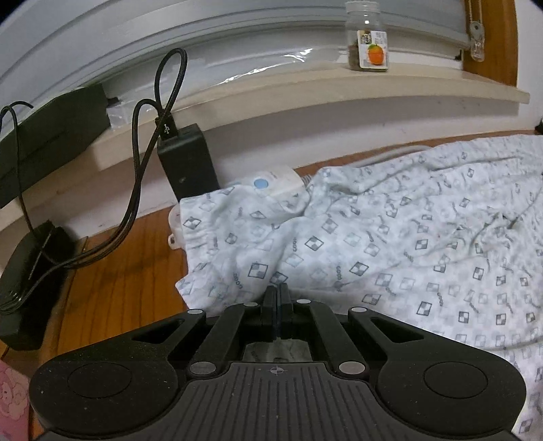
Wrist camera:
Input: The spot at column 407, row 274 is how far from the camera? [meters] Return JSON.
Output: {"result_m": 0.159}
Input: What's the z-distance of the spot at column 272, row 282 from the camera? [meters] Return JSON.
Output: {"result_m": 0.163}
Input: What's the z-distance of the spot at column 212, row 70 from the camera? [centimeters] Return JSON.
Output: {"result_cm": 25.5}
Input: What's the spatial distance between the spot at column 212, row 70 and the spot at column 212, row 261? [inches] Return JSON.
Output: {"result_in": 9.2}
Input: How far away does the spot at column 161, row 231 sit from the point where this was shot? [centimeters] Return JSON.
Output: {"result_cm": 25.0}
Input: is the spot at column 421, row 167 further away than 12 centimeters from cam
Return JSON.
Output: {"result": true}
